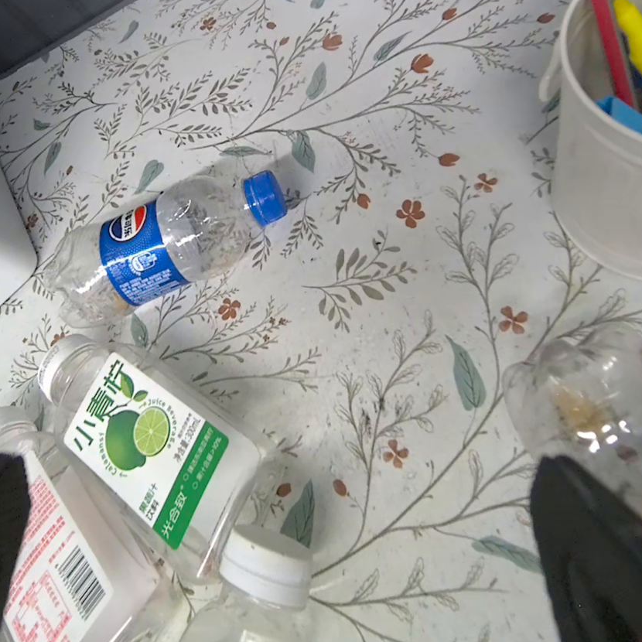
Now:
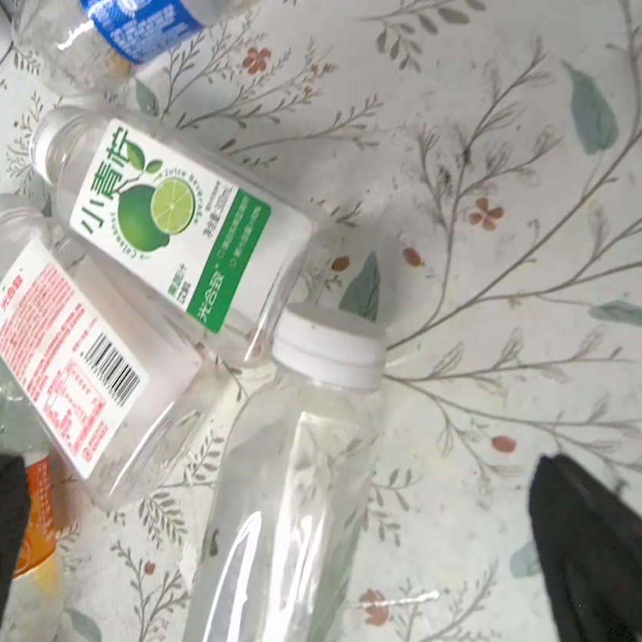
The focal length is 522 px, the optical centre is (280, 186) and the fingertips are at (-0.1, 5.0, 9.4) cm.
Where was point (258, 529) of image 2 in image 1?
out of view
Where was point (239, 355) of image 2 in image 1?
[192, 572]
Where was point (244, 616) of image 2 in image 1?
out of view
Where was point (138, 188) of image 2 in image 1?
[125, 413]
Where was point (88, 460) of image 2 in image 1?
out of view
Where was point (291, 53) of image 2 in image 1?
[256, 307]
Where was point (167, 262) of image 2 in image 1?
[141, 481]
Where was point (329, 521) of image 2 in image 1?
out of view
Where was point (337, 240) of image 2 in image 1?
[282, 468]
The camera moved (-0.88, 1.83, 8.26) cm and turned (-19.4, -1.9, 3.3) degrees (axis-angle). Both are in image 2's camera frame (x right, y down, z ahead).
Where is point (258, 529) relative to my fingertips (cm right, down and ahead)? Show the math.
Same point in image 1: out of view, so can't triangulate
Depth ≈ 16.3 cm
Right of the camera ≈ -0.7 cm
Down from the camera ≈ 10.1 cm
From the fingertips = (right, down, depth) − fingertips = (-0.7, 10.1, 16.3) − (-0.1, 5.0, 9.4) = (-0.6, 5.1, 6.9) cm
Would the fingertips close on that exact spot? no
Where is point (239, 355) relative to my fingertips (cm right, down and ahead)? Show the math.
Same point in image 1: (192, 572)
Lens distortion: small
Corrected for the turn = (192, 572) rotated by (19.4, 1.9, -3.3) degrees = (237, 349)
Disparity in y = 349 − 355 = -6 px, too small to triangulate
Depth ≈ 20.1 cm
Right of the camera ≈ -1.6 cm
Down from the camera ≈ 6.1 cm
From the fingertips = (right, down, depth) − fingertips = (-1.6, 6.1, 20.1) − (-0.1, 5.0, 9.4) = (-1.5, 1.1, 10.7) cm
Would the fingertips close on that exact spot? no
